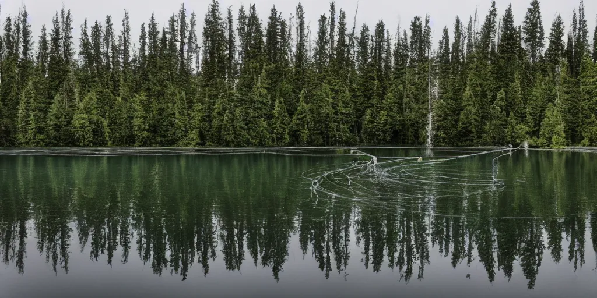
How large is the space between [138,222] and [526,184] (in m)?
18.1

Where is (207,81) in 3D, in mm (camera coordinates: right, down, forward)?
(-13867, -10234, 79875)

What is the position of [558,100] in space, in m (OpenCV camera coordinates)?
(29.64, -5.49, 59.97)

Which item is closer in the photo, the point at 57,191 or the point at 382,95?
the point at 57,191

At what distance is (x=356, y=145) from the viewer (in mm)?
68250

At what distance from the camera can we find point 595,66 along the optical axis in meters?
61.3

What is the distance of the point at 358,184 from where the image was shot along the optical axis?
977 inches

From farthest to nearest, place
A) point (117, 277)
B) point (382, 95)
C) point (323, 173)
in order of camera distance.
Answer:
point (382, 95) → point (323, 173) → point (117, 277)

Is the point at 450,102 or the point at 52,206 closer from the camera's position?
the point at 52,206

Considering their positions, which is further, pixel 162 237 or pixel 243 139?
pixel 243 139

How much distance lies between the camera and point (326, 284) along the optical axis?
36.3 ft

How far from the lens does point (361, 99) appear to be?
7419cm

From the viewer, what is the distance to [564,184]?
24.9m

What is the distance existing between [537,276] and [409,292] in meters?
3.00

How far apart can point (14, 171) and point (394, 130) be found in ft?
163

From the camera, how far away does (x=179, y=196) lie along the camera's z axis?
22000 millimetres

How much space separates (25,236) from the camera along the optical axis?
14828 mm

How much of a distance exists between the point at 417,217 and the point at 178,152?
43.4m

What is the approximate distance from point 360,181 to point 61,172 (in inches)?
758

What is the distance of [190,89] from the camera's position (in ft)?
248

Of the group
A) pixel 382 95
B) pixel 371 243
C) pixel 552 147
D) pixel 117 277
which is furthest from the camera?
pixel 382 95

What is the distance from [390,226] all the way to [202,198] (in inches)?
348

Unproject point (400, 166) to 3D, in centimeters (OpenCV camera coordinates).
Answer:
(611, 103, 3156)
